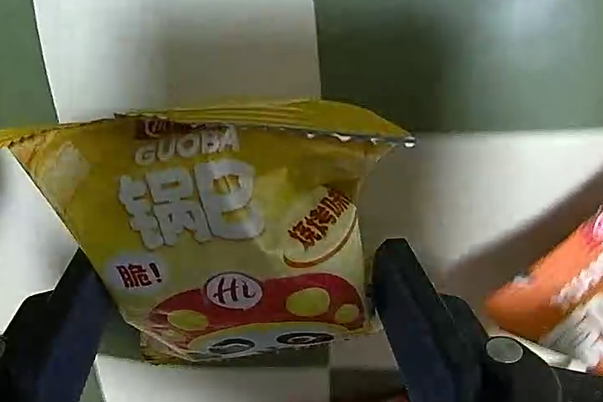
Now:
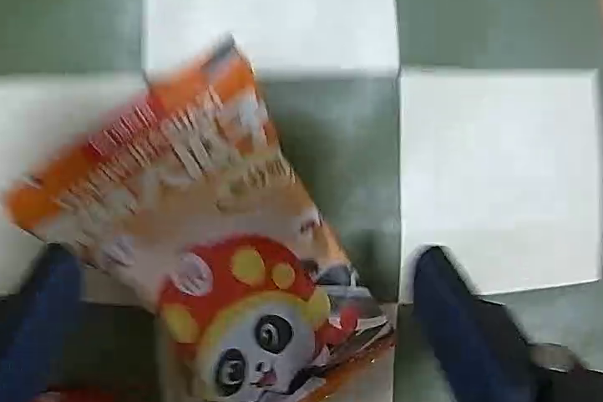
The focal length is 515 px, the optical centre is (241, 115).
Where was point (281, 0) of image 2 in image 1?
out of view
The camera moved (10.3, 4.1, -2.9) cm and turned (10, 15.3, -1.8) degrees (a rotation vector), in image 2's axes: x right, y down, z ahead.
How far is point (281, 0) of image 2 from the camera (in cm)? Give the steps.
Same point in image 1: out of view, so can't triangulate
Depth: about 17.2 cm
